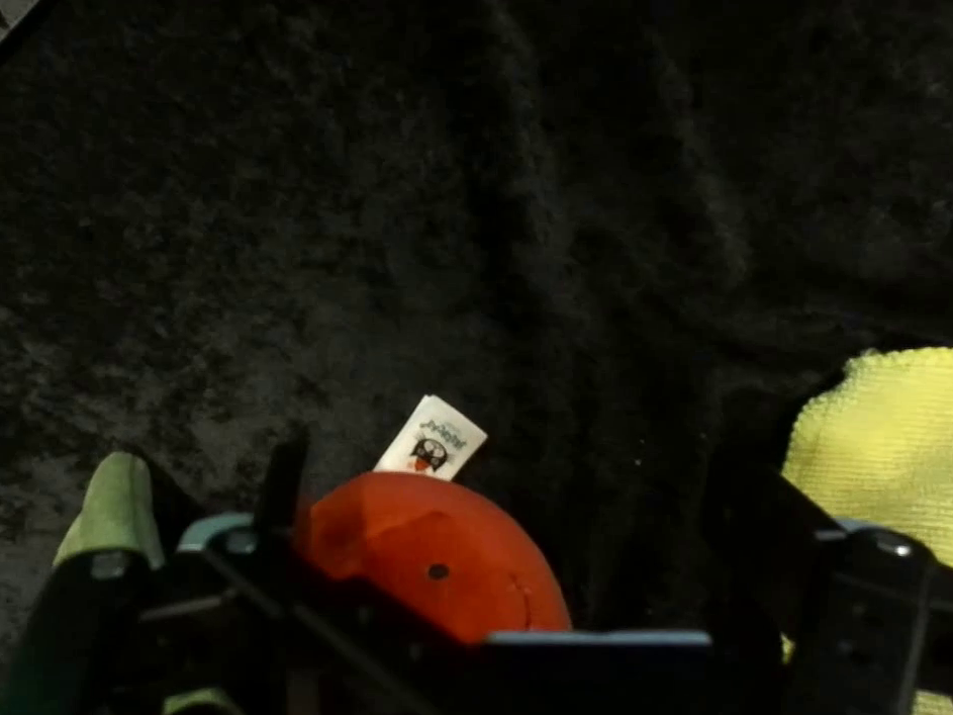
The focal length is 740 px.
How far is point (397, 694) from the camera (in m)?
0.08
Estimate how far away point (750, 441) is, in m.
0.19
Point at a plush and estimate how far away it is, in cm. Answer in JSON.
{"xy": [442, 538], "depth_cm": 14.5}
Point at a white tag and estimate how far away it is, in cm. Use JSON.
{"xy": [434, 441], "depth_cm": 19.4}
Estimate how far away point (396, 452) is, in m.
0.19
